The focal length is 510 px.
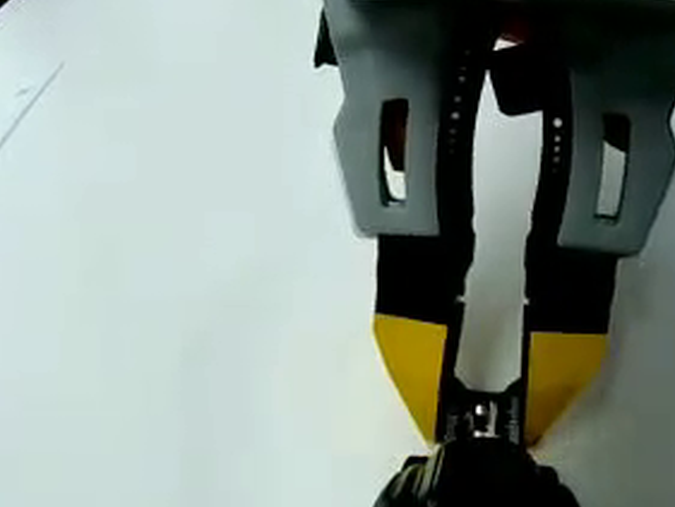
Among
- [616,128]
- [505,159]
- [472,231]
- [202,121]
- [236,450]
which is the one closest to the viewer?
[616,128]

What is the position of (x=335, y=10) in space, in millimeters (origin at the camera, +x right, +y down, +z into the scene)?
(-4, -60, 117)

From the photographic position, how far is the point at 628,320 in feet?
0.564

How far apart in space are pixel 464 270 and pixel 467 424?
0.052m

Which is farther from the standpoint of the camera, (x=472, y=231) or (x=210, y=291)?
(x=210, y=291)

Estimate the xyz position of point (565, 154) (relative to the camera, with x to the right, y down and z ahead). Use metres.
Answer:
(0.052, -0.025, 0.111)

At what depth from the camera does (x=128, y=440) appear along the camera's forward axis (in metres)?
0.186

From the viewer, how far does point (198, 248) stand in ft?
0.773

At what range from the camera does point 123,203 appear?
27.3cm

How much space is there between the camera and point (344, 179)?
13.6 centimetres

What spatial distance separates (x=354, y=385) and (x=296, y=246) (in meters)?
0.071

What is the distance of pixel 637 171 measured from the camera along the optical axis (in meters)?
0.105

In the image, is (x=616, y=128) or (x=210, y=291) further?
(x=210, y=291)

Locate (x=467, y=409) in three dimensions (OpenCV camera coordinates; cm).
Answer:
(4.1, 5.0, 15.3)

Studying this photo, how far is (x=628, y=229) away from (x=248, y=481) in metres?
0.146

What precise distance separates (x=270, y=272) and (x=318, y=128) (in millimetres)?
92

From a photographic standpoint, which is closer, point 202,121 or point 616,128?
point 616,128

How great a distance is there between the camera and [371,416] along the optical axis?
170 mm

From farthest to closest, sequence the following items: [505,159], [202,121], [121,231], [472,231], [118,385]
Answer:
[202,121], [121,231], [505,159], [118,385], [472,231]

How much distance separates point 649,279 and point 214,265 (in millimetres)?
187

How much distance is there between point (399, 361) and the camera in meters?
0.146

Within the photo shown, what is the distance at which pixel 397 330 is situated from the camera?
0.143 metres

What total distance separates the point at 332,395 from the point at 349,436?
17mm
